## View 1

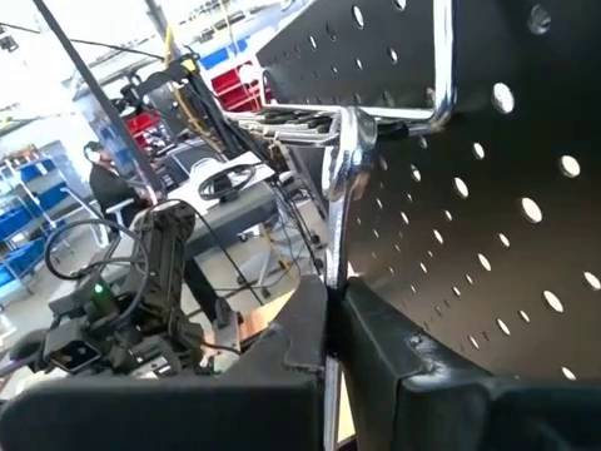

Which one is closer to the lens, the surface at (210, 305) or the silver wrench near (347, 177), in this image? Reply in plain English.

The silver wrench near (347, 177).

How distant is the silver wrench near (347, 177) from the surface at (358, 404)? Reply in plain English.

50 mm or so.

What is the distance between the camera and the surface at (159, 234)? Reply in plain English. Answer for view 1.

The depth is 714 mm.

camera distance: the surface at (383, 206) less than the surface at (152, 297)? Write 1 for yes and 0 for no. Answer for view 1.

1

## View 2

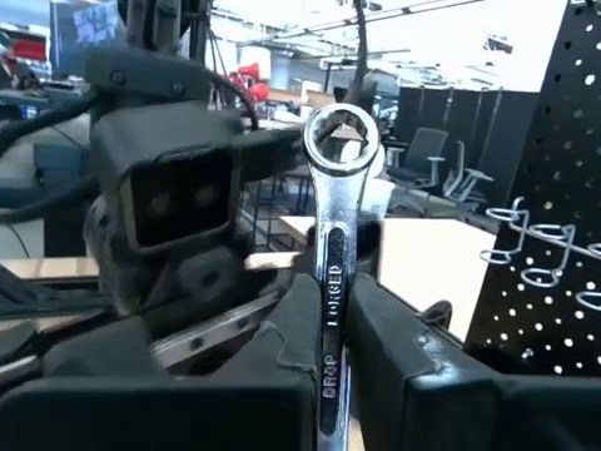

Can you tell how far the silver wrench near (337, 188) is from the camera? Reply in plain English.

Estimated at 100 mm.

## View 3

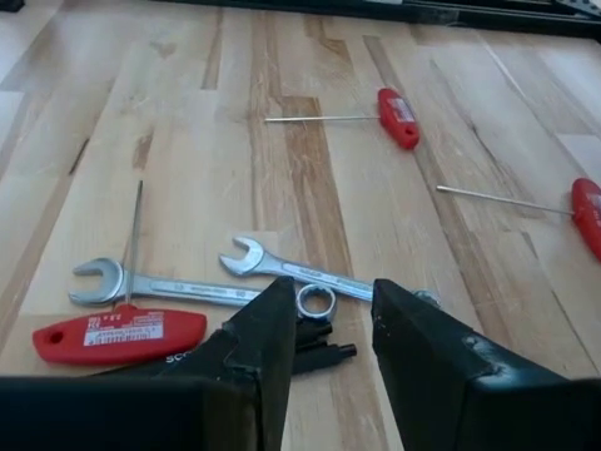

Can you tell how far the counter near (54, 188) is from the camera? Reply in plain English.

About 257 mm.

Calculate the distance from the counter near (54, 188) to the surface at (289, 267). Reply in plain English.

They're about 161 mm apart.

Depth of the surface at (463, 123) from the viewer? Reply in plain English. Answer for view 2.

About 4482 mm.

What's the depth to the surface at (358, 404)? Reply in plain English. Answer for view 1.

85 mm or so.

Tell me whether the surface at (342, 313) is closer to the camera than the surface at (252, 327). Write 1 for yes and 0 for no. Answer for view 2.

1

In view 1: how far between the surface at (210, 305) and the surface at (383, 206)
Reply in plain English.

Close to 748 mm.

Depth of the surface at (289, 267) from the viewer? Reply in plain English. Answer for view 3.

232 mm.

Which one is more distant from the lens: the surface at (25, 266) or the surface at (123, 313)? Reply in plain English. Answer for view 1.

The surface at (25, 266) is farther.

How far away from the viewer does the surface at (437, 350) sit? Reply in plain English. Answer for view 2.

Looks like 67 mm.

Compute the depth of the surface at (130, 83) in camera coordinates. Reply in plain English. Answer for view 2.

Maybe 199 mm.

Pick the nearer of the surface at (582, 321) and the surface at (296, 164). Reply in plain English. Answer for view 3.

The surface at (582, 321).

